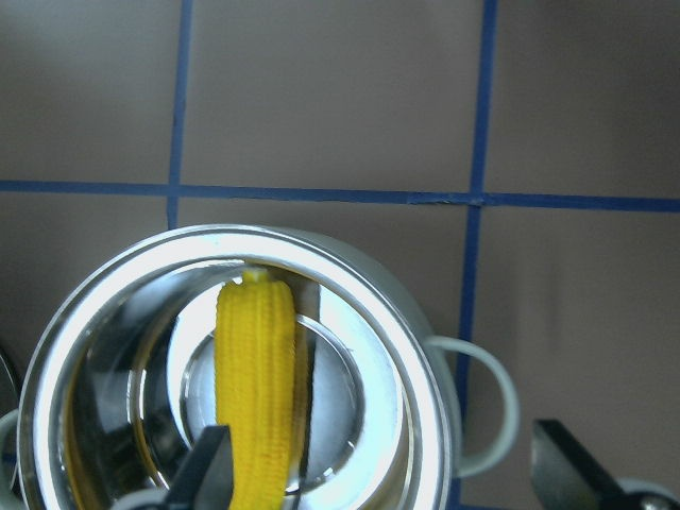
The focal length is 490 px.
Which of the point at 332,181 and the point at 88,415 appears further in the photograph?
the point at 332,181

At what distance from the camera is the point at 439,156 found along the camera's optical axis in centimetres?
38.6

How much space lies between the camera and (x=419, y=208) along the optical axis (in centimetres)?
38.8

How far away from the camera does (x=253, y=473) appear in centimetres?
31.6

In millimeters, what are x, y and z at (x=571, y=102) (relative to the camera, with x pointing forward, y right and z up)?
(373, 174, 117)

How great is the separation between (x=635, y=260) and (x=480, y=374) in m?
0.144

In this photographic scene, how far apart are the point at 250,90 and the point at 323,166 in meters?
0.088

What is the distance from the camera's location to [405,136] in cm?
38.9

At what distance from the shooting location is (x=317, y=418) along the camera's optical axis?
0.353m

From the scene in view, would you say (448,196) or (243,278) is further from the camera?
(448,196)

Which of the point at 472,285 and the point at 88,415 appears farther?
the point at 472,285

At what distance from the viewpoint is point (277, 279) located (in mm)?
334

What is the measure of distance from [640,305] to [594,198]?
0.287ft

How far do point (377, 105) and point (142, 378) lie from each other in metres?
0.275

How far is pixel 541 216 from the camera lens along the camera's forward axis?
14.84 inches

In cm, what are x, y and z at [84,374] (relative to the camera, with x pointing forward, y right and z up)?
(32.1, -16.8, -7.7)

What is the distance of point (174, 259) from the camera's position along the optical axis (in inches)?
11.33

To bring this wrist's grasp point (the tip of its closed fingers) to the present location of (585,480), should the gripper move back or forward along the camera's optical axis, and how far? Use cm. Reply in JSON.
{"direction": "back", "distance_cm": 4.8}

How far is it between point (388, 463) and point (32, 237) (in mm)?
355

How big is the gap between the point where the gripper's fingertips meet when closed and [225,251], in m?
0.154

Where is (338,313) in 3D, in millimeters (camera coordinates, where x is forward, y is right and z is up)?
(344, -2, -40)

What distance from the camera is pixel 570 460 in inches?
4.75

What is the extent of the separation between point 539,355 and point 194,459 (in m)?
0.317

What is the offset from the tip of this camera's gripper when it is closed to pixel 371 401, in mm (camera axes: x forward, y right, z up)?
(182, 9, -43)

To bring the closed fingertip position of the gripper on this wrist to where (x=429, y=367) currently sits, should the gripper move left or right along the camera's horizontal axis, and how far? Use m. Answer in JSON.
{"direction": "right", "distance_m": 0.034}
